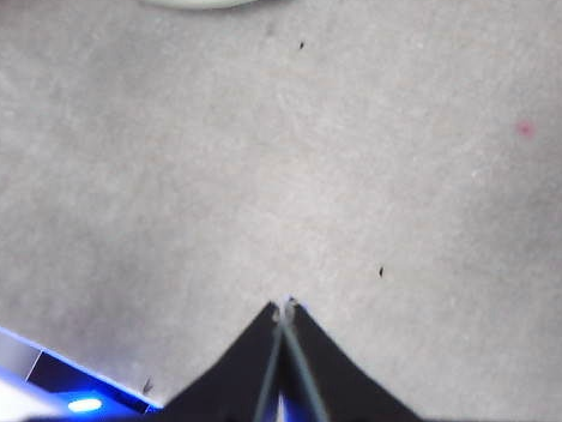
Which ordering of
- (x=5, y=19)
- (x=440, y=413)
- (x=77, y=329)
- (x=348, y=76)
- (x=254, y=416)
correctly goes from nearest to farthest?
(x=254, y=416), (x=440, y=413), (x=77, y=329), (x=348, y=76), (x=5, y=19)

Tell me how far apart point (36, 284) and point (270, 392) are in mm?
304

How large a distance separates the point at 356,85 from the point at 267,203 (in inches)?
4.01

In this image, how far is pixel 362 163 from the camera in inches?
14.13

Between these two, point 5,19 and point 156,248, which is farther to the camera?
point 5,19

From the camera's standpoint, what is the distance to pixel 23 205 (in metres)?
0.37

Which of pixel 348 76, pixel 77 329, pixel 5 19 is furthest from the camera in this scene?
pixel 5 19

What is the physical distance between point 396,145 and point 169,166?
153 mm

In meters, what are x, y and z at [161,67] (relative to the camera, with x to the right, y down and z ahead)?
(-0.084, -0.101, 0.383)

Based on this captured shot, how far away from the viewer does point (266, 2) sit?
15.26 inches

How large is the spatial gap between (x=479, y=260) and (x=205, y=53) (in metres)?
0.23

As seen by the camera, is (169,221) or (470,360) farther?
(169,221)

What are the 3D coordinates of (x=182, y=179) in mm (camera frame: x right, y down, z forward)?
(-66, -21, 365)

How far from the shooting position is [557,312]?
33.1 cm

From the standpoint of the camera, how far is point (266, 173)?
1.188ft

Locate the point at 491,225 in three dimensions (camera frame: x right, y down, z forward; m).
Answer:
(0.135, 0.010, 0.344)

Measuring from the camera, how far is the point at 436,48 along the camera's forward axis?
14.60 inches

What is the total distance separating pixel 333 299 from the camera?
34.3 cm

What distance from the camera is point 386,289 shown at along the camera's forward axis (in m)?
0.34

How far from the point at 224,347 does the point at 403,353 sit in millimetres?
111

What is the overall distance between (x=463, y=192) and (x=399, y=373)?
0.12 meters

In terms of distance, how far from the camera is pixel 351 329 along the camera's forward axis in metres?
0.34

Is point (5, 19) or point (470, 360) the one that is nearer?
point (470, 360)
